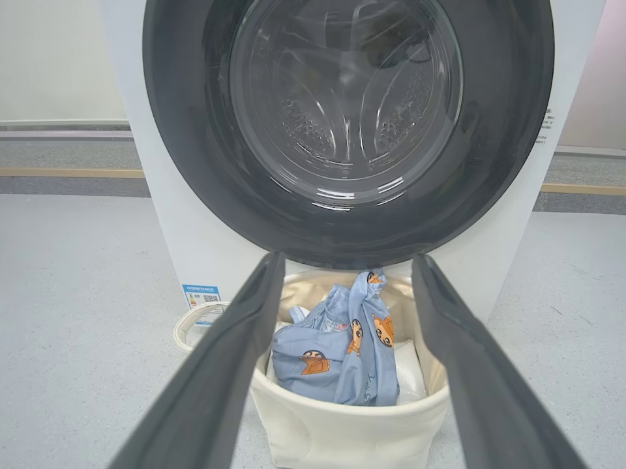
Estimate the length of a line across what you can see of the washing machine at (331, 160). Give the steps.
Real span: about 59.0 cm
Opposite edges: (141, 160), (550, 160)
Span in the image = 550 - 141 = 409 px
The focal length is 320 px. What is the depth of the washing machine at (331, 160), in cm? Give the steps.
Depth = focal length * real span / span in the image = 320 * 59.0 / 409 = 46.2 cm
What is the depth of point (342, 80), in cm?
42.3
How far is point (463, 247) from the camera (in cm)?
53.1
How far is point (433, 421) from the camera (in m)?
0.37
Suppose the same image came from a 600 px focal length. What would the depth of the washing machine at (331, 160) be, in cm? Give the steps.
Depth = focal length * real span / span in the image = 600 * 59.0 / 409 = 86.6 cm
